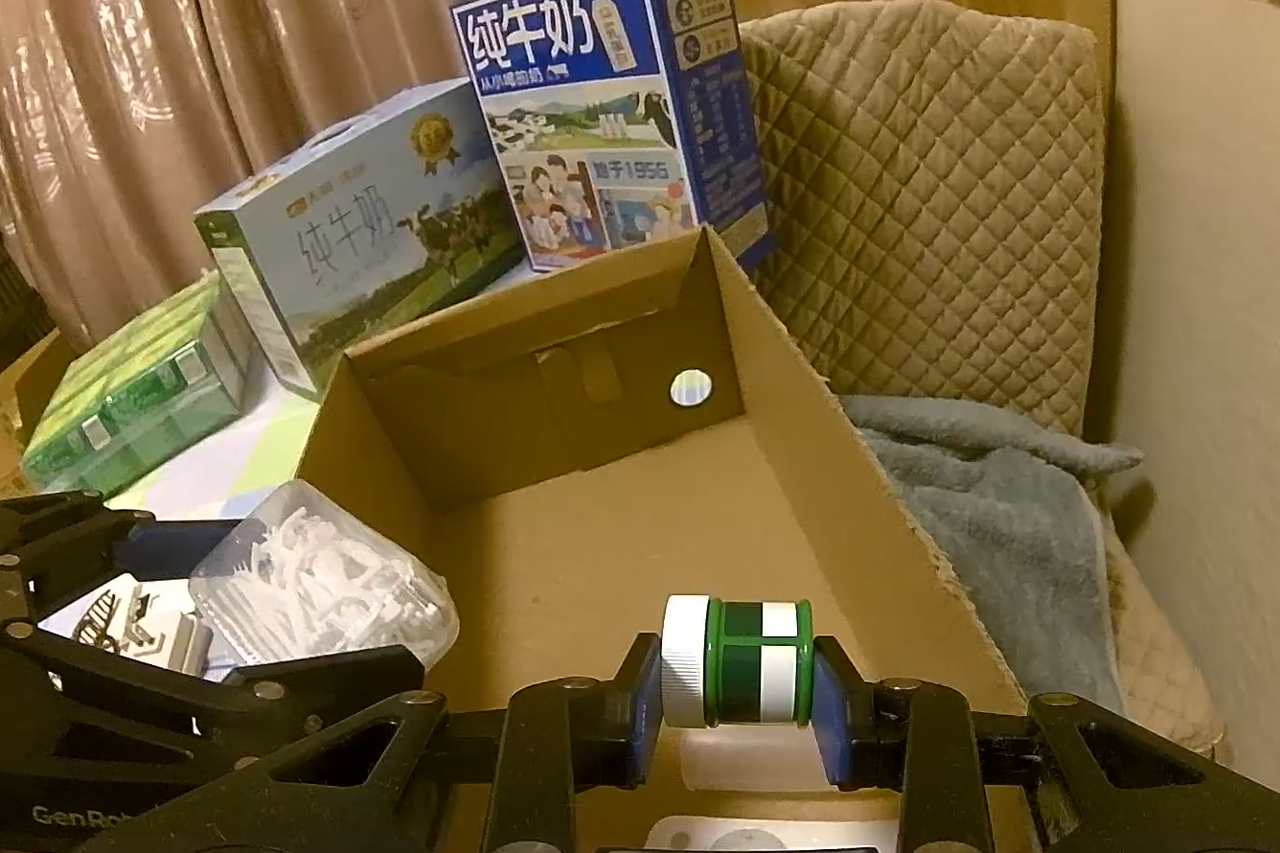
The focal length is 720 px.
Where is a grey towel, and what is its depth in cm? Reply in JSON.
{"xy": [985, 477], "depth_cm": 69.4}
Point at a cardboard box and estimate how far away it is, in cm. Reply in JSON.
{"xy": [606, 71], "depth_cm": 46.0}
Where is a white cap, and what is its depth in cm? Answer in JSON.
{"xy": [687, 611], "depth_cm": 13.8}
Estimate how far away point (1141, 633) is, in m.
0.618
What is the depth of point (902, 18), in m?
0.534
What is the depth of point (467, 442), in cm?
40.1
